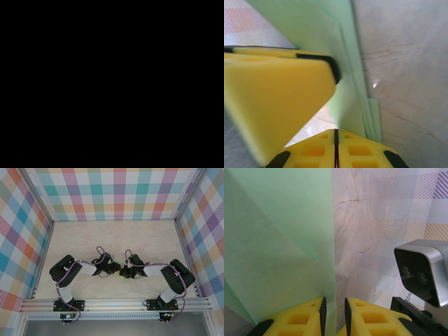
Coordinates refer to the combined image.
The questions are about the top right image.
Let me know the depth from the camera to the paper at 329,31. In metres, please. 0.075 m or so.
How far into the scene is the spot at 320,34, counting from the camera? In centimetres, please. Somewhere near 8.1 cm.
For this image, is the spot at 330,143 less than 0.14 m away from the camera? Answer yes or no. Yes
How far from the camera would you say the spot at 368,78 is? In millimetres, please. Looks like 68 mm.
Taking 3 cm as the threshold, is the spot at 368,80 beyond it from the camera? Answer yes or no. Yes
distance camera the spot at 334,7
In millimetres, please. The spot at 334,7 sits about 66 mm away.
